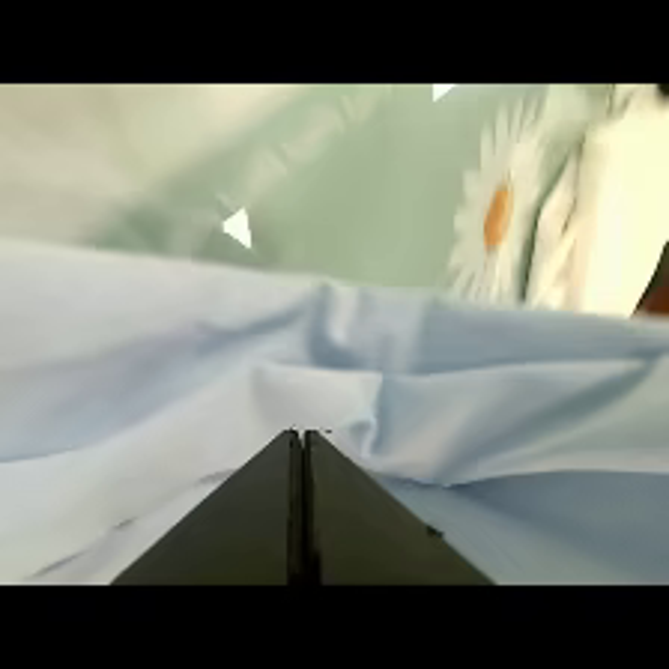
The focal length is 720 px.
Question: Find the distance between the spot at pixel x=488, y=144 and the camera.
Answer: 0.393 meters

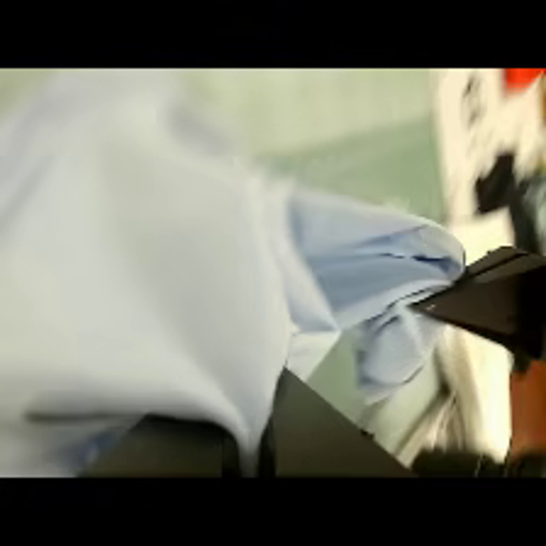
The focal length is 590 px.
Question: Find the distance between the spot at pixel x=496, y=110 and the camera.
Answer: 1.035 meters

